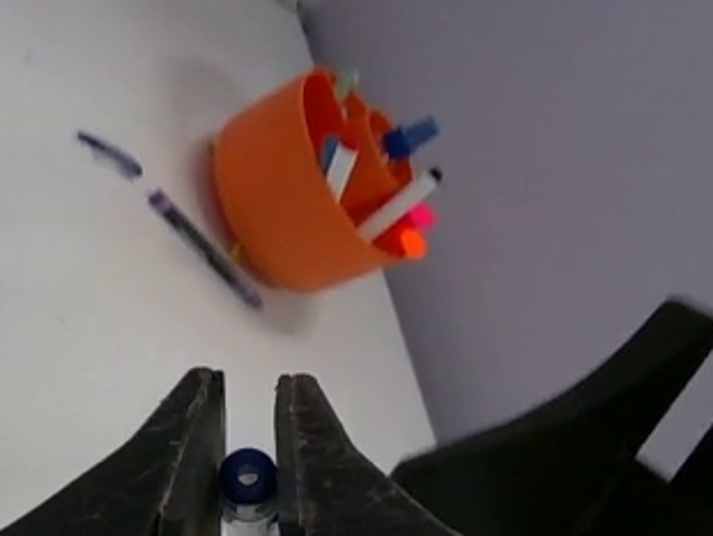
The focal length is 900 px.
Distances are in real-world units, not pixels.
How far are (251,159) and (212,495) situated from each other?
1.617 ft

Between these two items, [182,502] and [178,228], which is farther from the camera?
[178,228]

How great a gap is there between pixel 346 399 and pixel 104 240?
0.850 ft

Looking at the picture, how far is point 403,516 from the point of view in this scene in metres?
0.086

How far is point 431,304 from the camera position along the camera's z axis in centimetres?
89.7

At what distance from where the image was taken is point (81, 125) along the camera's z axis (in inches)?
20.98

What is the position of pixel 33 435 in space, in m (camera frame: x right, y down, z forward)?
(-0.151, 0.078, 0.407)

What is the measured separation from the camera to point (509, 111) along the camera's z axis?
2.881 feet

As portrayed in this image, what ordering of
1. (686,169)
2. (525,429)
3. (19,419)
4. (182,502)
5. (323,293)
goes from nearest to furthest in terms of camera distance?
(182,502) → (525,429) → (19,419) → (323,293) → (686,169)

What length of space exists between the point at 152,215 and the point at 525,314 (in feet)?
1.365

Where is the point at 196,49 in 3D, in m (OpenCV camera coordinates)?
(-0.126, -0.171, 0.701)

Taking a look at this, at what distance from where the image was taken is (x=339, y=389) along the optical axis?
2.278 ft

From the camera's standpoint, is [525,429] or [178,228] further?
[178,228]

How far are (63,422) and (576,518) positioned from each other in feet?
0.852

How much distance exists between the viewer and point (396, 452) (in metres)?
0.740

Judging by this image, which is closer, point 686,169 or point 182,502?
point 182,502

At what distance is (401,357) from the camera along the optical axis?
82.3 centimetres

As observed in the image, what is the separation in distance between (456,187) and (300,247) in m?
0.323

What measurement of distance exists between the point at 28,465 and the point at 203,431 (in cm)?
31.9

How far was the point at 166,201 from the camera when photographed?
0.573 m

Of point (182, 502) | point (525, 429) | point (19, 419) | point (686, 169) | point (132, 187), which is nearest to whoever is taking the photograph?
point (182, 502)

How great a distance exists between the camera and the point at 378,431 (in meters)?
0.724

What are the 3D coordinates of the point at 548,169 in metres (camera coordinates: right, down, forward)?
(0.177, -0.092, 0.856)
